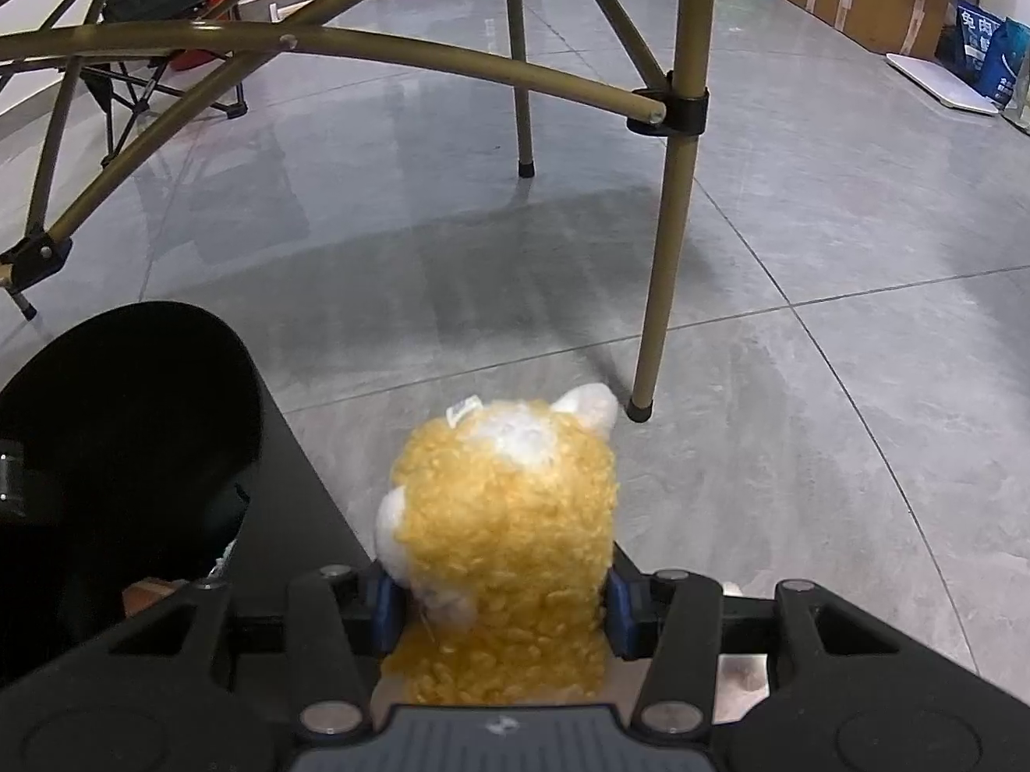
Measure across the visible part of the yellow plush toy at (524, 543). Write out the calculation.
Real size ≈ 4.5 cm
Edges: (376, 542), (612, 544)
Size in the image = √((612 - 376)² + (544 - 542)²) = 236 px
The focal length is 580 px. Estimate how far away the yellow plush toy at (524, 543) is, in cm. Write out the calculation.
Distance = focal length × real size / size in the image = 580 × 4.5 / 236 = 11.1 cm
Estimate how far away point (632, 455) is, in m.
0.513
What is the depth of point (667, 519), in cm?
47.6
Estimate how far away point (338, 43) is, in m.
0.213
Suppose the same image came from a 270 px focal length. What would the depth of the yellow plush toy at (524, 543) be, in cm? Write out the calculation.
Distance = focal length × real size / size in the image = 270 × 4.5 / 236 = 5.1 cm
